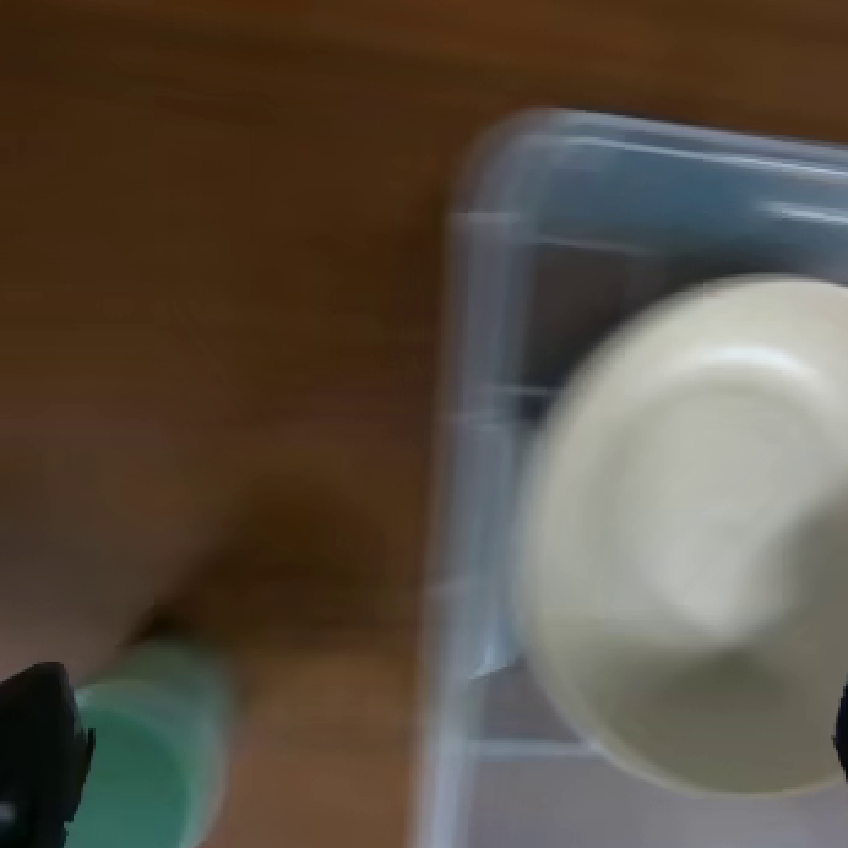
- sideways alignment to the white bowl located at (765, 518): 13.1 cm right
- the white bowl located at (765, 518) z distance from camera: 35.4 cm
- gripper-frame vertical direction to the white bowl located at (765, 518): down
